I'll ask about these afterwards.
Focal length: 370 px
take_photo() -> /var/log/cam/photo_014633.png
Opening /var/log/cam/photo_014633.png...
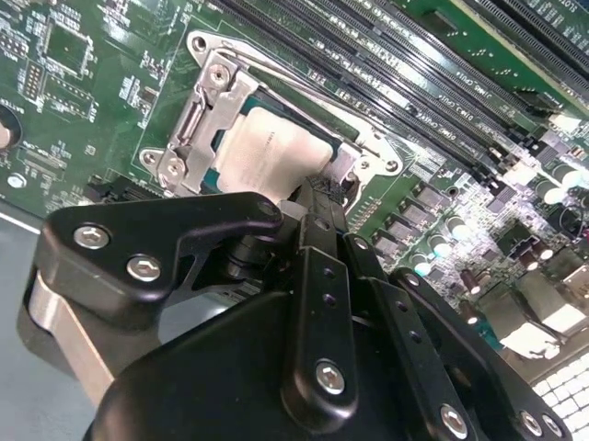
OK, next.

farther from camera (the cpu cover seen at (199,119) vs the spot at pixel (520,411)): cpu cover seen at (199,119)
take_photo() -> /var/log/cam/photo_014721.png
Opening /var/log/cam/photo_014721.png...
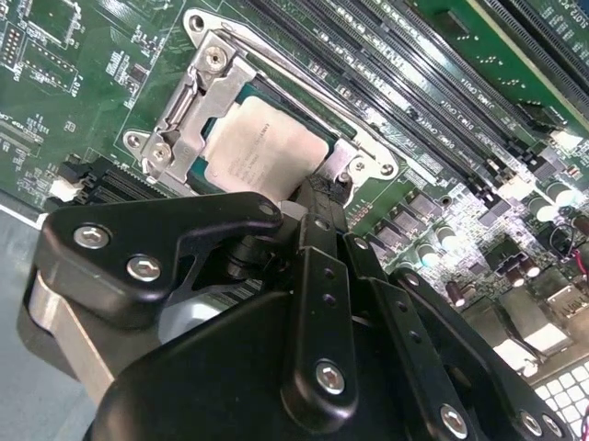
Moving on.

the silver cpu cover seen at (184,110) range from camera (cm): 14.3
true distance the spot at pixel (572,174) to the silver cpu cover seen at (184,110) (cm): 16.3
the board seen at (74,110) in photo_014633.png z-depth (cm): 15.7
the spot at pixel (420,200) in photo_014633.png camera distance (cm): 16.8
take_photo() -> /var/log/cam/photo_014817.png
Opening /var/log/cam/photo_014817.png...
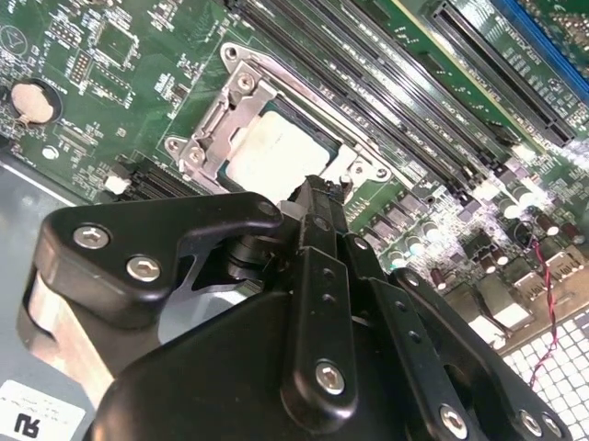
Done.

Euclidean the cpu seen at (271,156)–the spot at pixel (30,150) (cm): 13.4
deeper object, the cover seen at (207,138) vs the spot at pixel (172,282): cover seen at (207,138)
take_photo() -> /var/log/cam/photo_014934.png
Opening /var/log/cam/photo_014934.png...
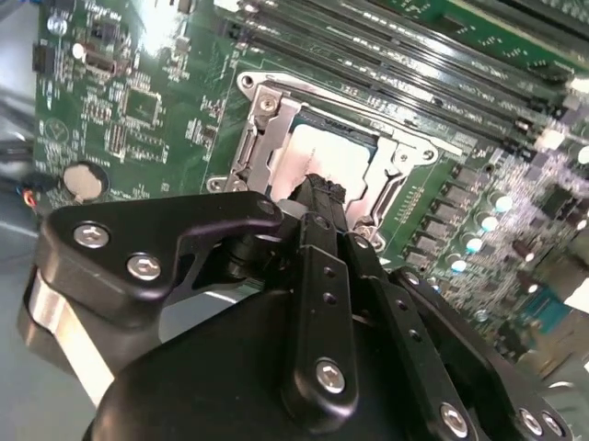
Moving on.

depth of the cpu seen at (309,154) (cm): 17.5
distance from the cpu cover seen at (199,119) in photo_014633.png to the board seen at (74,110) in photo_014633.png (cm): 5.7
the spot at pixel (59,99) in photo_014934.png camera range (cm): 17.8
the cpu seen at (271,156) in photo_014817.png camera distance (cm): 18.2
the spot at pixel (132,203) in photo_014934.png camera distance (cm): 8.4
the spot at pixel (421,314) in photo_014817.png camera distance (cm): 10.7
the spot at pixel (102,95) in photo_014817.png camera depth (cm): 17.9
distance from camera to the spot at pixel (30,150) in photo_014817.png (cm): 19.7
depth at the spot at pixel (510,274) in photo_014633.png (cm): 19.0
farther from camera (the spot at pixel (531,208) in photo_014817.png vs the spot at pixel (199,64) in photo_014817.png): spot at pixel (531,208) in photo_014817.png
